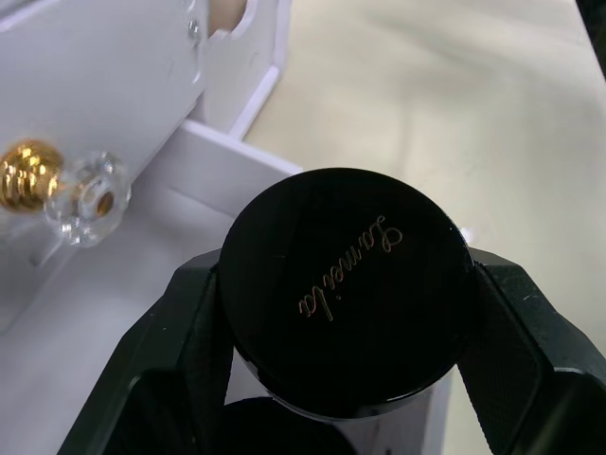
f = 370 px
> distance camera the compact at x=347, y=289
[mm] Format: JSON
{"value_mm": 74}
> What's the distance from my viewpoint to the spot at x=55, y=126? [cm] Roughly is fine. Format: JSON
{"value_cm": 9}
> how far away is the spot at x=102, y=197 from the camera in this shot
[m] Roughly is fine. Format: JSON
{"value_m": 0.08}
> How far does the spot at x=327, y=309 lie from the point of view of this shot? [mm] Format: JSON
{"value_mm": 72}
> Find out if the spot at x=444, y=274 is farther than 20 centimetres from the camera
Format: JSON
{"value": false}
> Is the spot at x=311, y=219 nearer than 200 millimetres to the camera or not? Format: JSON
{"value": true}
